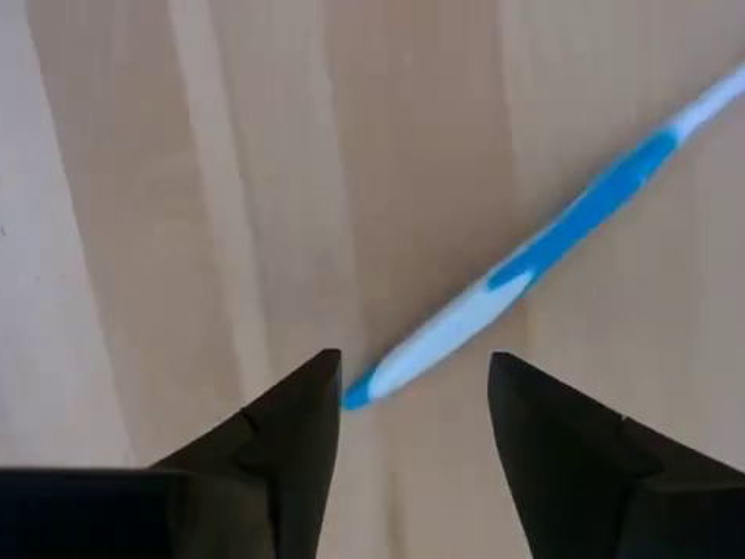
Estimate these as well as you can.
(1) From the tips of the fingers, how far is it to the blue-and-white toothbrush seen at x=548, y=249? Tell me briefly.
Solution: Roughly 5.9 cm.
